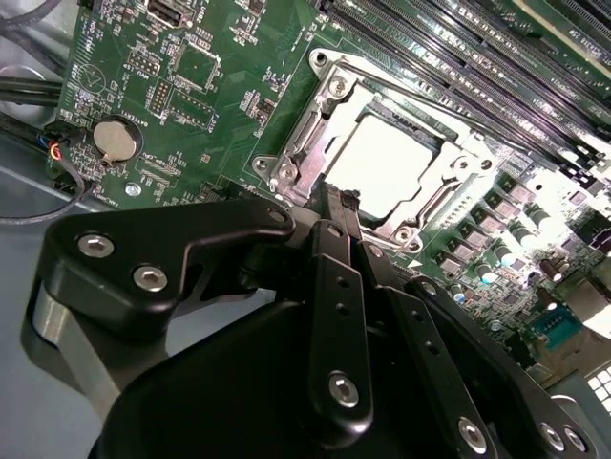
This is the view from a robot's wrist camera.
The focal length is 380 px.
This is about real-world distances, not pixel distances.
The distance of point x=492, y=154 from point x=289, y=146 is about 9.7 cm.
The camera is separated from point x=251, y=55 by 16.2 cm.
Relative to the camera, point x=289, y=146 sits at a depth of 17.6 cm.
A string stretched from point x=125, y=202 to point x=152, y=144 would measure 3.9 cm.
